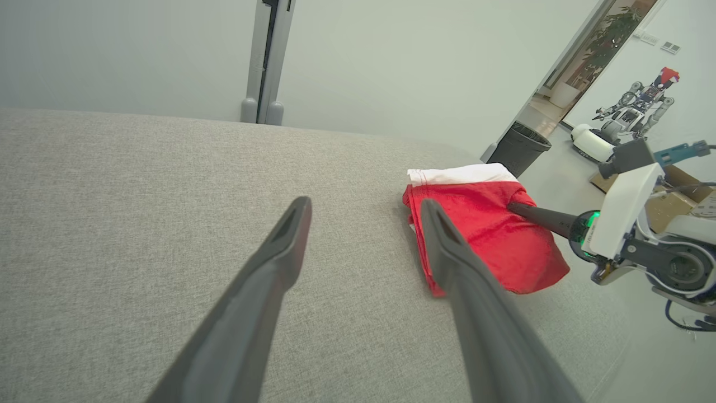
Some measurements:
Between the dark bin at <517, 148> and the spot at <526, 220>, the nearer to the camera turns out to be the spot at <526, 220>.
